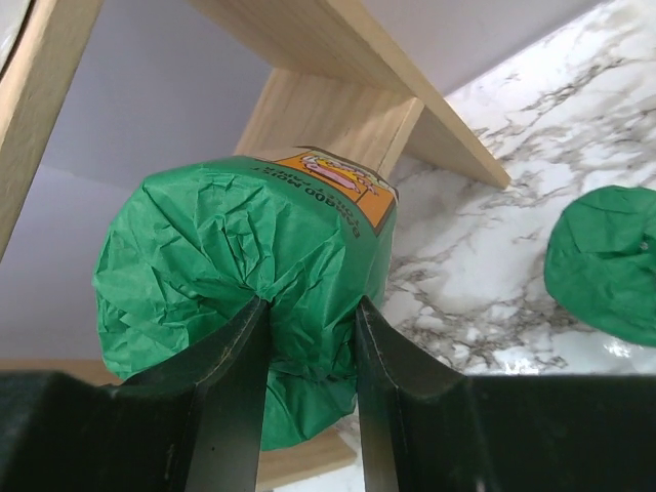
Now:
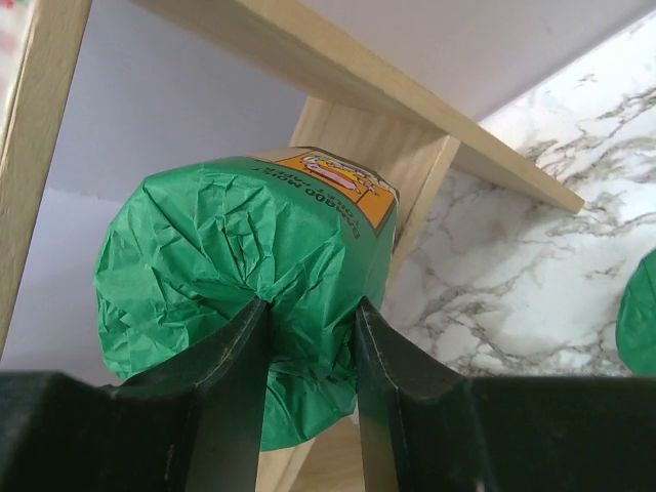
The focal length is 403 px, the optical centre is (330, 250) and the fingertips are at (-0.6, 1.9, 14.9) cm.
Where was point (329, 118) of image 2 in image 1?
[296, 87]
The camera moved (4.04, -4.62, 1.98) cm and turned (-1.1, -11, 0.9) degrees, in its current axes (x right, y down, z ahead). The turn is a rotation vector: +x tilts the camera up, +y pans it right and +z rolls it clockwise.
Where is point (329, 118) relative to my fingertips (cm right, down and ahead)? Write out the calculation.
In image 1: (296, 87)
Lens distortion: small
With the camera's turn undone = (296, 87) rotated by (1.1, 11, -0.9) degrees = (371, 78)
Disparity in x = 371 − 329 = 42 px
Pixels from centre = 371 − 330 = 41 px
Depth = (focal length × move right − pixels from centre × move ahead) / disparity = (403 × 4.04 − 41 × 1.98) / 42 = (1628.12 − 81.18) / 42 = 1546.94 / 42 = 36.8 cm
Right of the camera = (x − centre x) × depth / focal length = (329 − 330) × 36.8 / 403 = -0.1 cm
Down from the camera = (y − centre y) × depth / focal length = (118 − 250) × 36.8 / 403 = -12.1 cm
Offset = (right, down, depth) − fingertips = (-0.1, -12.1, 36.8) − (-0.6, 1.9, 14.9) = (0.5, -14.0, 21.9) cm
Would the fingertips close on that exact spot? no
